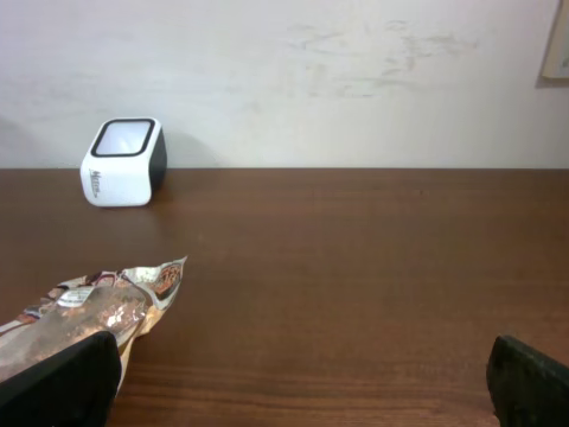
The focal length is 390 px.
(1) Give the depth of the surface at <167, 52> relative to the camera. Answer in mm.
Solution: Depth: 564 millimetres.
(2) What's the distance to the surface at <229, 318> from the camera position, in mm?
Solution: The surface at <229, 318> sits about 344 millimetres away.
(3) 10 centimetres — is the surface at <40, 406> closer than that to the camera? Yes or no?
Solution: yes
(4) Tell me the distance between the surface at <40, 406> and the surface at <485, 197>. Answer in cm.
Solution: Approximately 56.3 centimetres.
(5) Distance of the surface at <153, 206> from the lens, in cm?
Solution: The surface at <153, 206> sits about 53.2 centimetres away.
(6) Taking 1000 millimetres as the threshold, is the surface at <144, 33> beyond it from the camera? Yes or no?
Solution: no
